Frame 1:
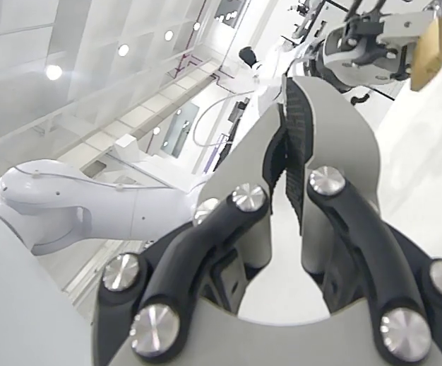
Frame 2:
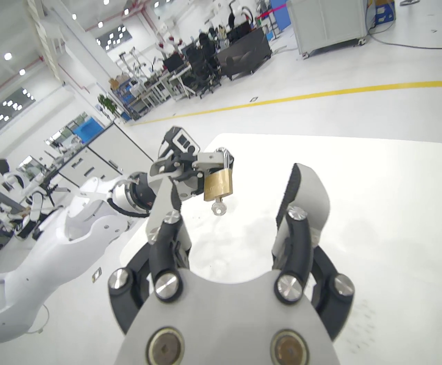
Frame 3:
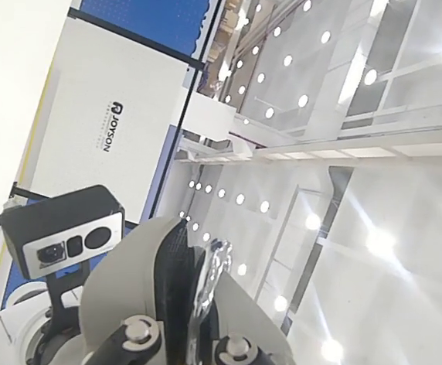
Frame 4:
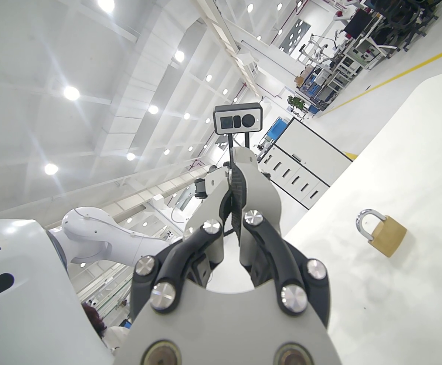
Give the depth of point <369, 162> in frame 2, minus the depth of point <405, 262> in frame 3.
-604.9 cm.
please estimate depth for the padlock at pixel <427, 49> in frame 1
19.9 cm.
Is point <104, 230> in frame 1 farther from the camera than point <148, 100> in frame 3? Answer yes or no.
No.
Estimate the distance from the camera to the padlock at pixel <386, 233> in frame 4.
21.7 cm.
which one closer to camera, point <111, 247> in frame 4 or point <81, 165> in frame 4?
Point <111, 247> in frame 4.
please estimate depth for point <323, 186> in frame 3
767.7 cm.
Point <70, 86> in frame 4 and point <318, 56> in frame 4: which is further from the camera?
Point <318, 56> in frame 4.
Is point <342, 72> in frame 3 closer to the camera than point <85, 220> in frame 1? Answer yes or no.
No.
